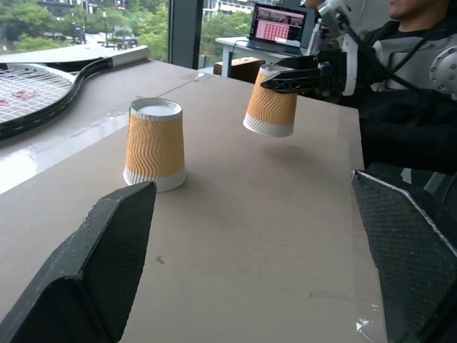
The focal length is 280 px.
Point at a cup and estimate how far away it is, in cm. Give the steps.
Pixel: (154, 158)
Edges: (127, 142), (183, 147)
Size in pixels = √((183 − 127)² + (147 − 142)²) = 56 px
True size ≈ 5.8 cm
Distance from the camera = focal length × true size / size in pixels = 280 × 5.8 / 56 = 29.0 cm
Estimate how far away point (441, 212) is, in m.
0.07
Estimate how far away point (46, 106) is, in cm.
41.0
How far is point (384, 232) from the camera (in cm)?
7.9
